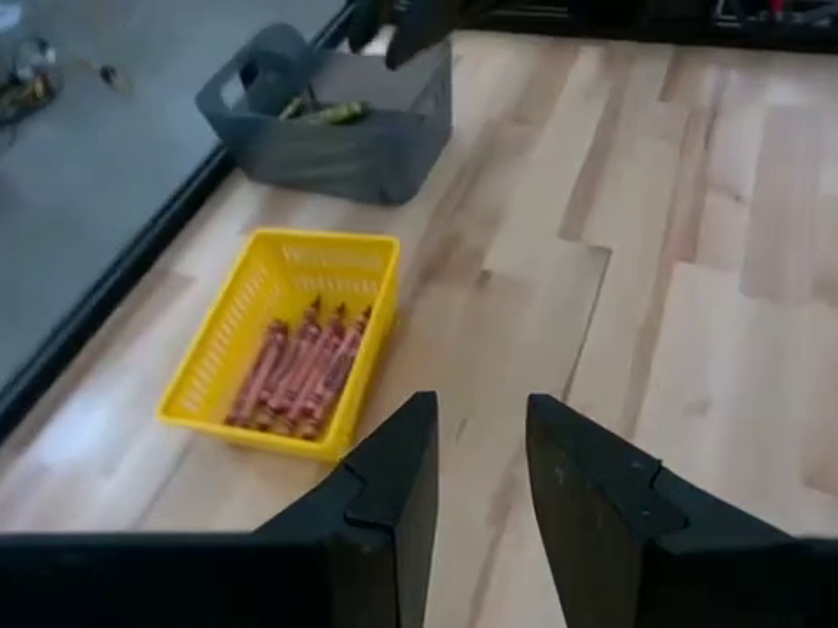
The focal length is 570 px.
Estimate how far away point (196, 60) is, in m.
2.436
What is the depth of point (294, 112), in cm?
57.0
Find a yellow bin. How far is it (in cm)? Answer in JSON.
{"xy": [297, 264], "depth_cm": 41.3}
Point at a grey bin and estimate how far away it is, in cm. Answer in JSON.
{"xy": [364, 163], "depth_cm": 44.2}
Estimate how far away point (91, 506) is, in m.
0.359
